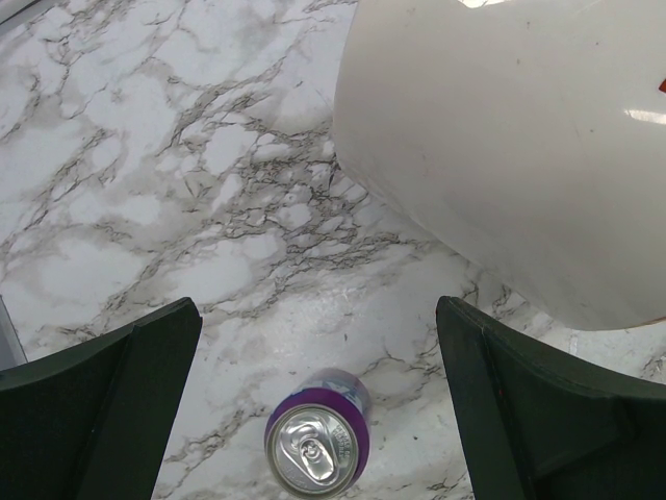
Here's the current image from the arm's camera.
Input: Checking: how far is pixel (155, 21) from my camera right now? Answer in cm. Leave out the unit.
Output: 41.9
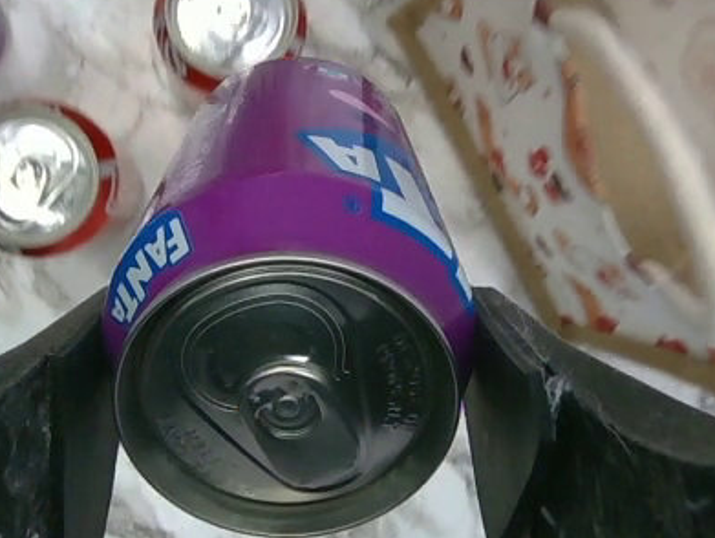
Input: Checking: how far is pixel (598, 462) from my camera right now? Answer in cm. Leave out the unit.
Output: 7.8
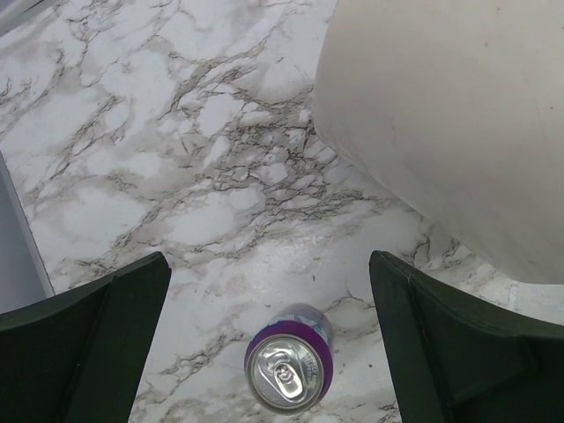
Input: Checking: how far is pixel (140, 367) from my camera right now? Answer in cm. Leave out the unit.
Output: 12.3
